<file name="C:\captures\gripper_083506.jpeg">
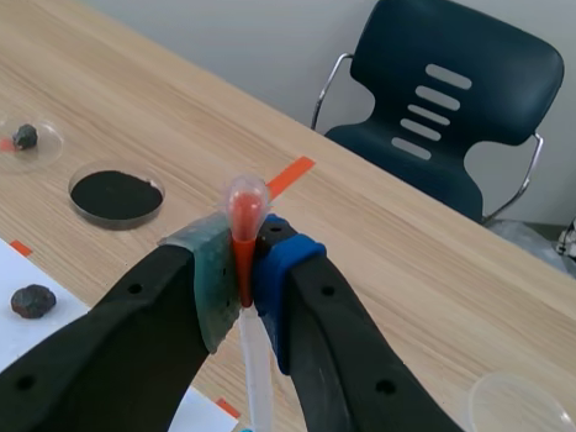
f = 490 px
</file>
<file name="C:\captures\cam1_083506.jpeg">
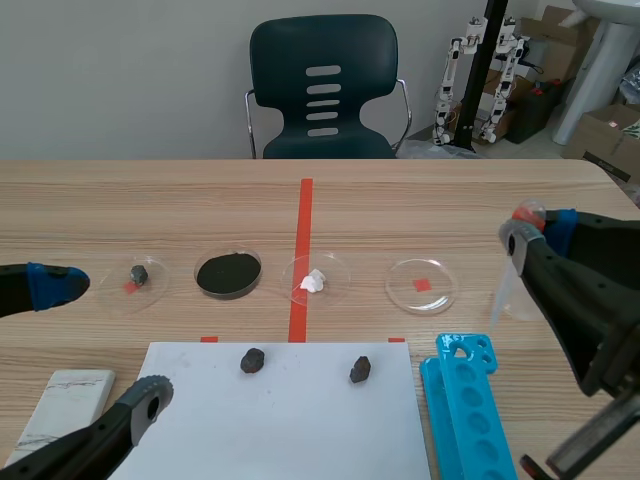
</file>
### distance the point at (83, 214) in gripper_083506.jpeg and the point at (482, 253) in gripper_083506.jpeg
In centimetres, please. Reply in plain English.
Looks like 43.4 cm.

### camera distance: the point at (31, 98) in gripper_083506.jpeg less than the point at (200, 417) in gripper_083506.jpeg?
No.

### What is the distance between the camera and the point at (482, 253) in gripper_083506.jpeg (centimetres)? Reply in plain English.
Approximately 55.9 cm.

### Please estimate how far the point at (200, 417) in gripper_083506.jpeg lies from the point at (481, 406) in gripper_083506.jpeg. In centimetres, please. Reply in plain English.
My estimate is 19.2 cm.

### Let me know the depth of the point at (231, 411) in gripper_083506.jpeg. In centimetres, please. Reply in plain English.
It's roughly 34.7 cm from the lens.

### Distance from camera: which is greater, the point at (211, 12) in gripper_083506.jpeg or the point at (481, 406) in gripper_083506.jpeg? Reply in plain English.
the point at (211, 12) in gripper_083506.jpeg

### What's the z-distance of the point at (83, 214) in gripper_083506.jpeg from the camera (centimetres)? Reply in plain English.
Close to 44.6 cm.

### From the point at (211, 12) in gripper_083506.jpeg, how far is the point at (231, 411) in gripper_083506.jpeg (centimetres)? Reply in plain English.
Around 102.3 cm.

